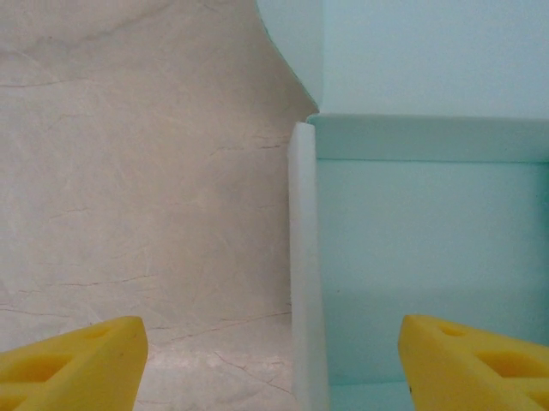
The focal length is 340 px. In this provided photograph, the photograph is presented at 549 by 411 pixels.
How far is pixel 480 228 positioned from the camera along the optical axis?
16.8 centimetres

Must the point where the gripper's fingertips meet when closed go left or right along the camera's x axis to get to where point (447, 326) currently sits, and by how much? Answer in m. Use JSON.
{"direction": "right", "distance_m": 0.042}

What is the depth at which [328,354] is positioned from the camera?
16.1cm

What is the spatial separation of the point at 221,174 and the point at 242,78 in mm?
44

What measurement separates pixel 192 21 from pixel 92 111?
0.060 m

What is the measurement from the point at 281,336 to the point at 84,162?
0.123 metres

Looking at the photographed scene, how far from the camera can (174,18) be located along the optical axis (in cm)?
14.7

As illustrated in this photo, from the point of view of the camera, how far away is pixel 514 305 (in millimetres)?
172

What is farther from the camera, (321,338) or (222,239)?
(222,239)

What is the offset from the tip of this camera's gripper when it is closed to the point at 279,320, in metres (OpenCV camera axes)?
(0.004, 0.020, 0.071)

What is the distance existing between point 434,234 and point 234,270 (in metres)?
0.100

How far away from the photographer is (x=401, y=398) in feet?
0.512

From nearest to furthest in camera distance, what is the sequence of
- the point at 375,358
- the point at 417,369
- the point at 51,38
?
the point at 417,369
the point at 51,38
the point at 375,358

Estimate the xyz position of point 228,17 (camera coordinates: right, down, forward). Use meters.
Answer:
(-0.018, -0.084, 0.149)

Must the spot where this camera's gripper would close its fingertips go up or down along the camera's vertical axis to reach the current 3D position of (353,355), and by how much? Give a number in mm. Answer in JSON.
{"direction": "down", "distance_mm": 37}

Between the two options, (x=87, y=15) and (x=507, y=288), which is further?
(x=507, y=288)

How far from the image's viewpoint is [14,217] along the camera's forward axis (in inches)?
5.84

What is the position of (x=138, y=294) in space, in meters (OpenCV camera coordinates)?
(-0.061, 0.041, 0.156)

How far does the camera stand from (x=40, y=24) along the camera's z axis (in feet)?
0.467

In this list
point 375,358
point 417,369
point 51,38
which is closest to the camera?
point 417,369

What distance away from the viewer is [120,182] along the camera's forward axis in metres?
0.151

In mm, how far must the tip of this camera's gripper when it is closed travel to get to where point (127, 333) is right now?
37

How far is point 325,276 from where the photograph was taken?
0.162 meters

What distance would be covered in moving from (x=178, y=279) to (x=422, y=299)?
12.0 cm

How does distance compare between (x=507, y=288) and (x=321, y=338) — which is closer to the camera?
(x=321, y=338)

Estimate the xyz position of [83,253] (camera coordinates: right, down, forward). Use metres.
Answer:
(-0.085, 0.022, 0.152)

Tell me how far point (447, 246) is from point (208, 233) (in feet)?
0.387
